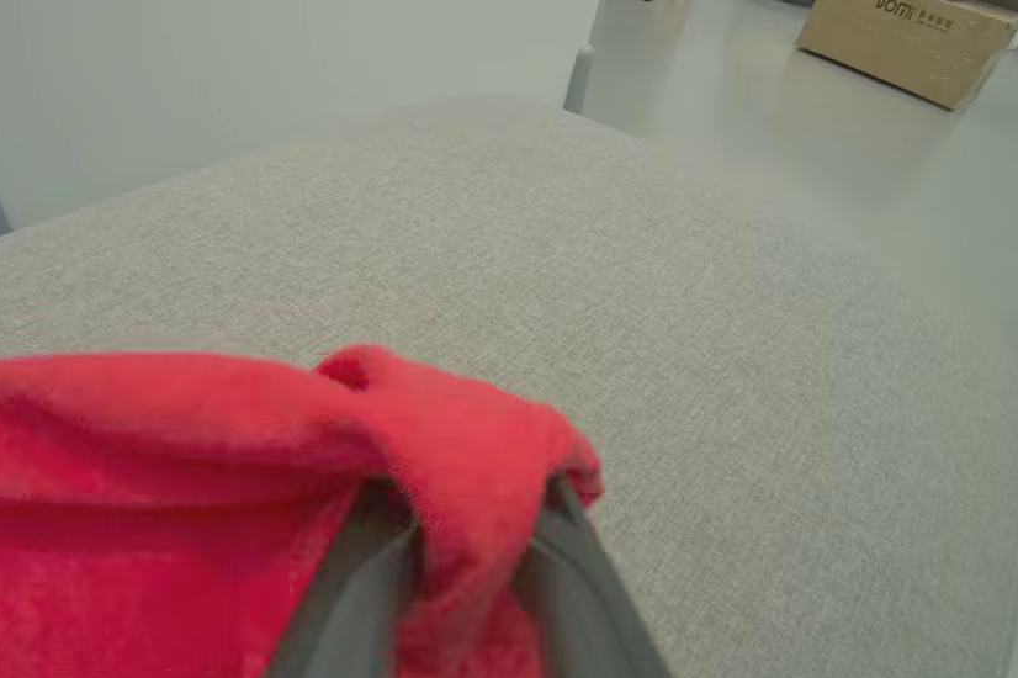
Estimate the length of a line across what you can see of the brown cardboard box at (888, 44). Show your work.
Actual size ≈ 63.6 cm
Edges: (799, 44), (1008, 44)
Apparent size = 1008 - 799 = 209 px
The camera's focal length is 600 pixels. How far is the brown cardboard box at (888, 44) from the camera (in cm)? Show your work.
Depth = focal length · actual size / apparent size = 600 · 63.6 / 209 = 182.6 cm
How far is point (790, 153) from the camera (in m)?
1.600
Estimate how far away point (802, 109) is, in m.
1.830
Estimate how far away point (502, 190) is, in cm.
38.2
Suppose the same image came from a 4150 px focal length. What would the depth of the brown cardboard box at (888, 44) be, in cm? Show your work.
Depth = focal length · actual size / apparent size = 4150 · 63.6 / 209 = 1262.9 cm
